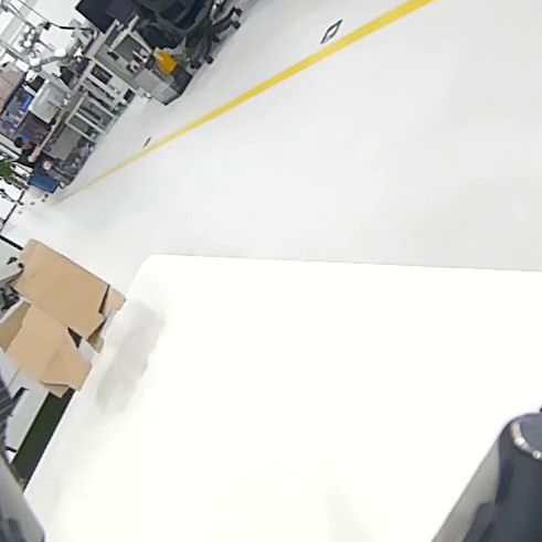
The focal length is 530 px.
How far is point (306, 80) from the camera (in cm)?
197.1
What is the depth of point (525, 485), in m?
0.070
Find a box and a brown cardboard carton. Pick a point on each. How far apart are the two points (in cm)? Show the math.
Box: pixel (59, 286), depth ≈ 74.5 cm
Brown cardboard carton: pixel (40, 347), depth ≈ 71.0 cm
Gap in the image plane ≈ 8.3 cm
Depth gap = 74.5 - 71.0 = 3.5 cm
Total distance = √(gap in the image plane² + depth gap²) = √(8.3² + 3.5²) = 9.0 cm
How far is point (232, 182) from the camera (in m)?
2.007
